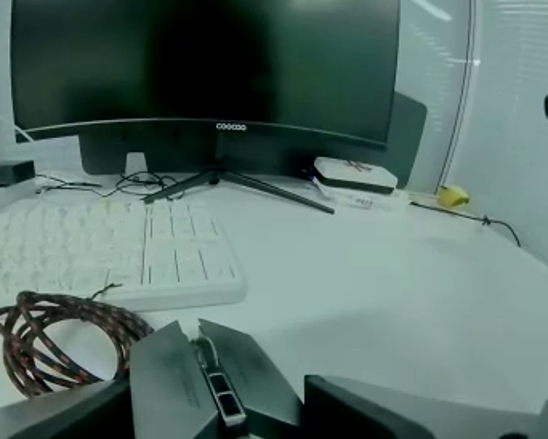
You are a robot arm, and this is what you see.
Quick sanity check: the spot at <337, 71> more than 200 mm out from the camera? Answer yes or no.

yes

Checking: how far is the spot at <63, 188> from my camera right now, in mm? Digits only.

322

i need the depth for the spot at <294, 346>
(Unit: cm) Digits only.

14.7

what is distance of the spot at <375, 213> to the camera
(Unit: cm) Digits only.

45.8

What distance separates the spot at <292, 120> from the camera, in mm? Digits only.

382

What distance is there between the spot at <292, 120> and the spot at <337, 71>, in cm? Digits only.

11.7

